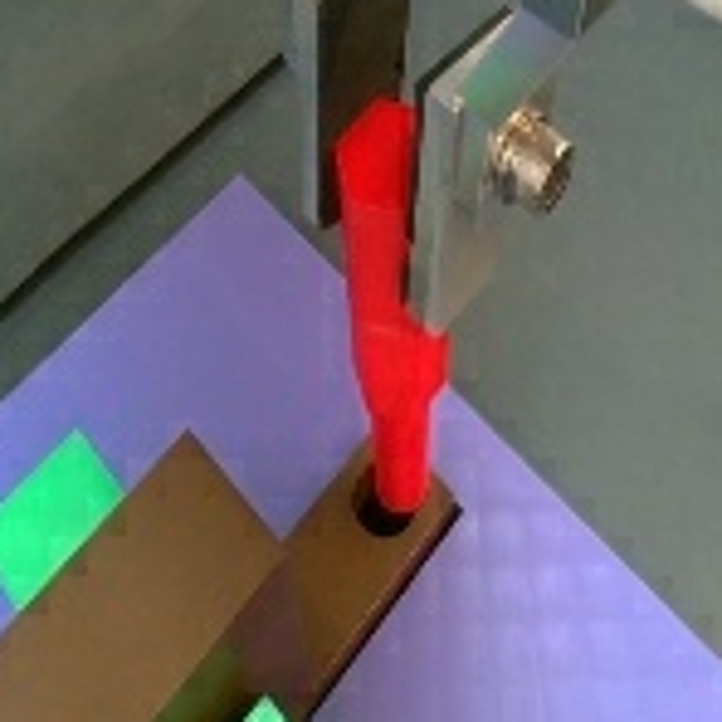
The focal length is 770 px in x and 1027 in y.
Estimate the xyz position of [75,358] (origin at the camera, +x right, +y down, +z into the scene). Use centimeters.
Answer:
(-9.8, -0.1, 26.0)

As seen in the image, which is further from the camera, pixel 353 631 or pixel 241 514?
pixel 353 631

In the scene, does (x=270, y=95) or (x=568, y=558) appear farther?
(x=270, y=95)

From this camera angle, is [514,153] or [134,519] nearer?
[514,153]

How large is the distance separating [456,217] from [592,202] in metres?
0.257

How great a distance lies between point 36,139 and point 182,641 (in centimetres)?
25.3

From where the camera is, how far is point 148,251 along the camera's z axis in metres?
0.351

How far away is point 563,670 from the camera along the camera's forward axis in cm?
21.3

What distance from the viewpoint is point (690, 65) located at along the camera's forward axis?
39.9 cm

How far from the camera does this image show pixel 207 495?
15.0 centimetres

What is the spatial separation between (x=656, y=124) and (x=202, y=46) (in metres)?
0.225

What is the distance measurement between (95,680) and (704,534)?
0.769ft

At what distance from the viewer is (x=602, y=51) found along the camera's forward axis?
0.403m

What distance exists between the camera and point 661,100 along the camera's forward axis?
0.389m

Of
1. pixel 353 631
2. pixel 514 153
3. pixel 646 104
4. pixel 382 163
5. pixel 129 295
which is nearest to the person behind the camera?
pixel 514 153

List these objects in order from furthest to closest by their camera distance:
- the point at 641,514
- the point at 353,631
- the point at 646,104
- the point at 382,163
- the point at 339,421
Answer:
the point at 646,104 > the point at 641,514 > the point at 339,421 > the point at 353,631 > the point at 382,163

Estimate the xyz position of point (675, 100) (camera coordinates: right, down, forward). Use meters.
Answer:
(0.159, -0.099, 0.389)

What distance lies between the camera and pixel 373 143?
5.46 inches

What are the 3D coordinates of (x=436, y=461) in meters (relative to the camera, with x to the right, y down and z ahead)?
(0.024, 0.024, 0.242)

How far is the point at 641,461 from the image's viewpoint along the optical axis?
302mm

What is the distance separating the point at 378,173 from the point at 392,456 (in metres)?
0.072

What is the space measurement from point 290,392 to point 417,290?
12.7 centimetres

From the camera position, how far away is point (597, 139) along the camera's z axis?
1.240 ft
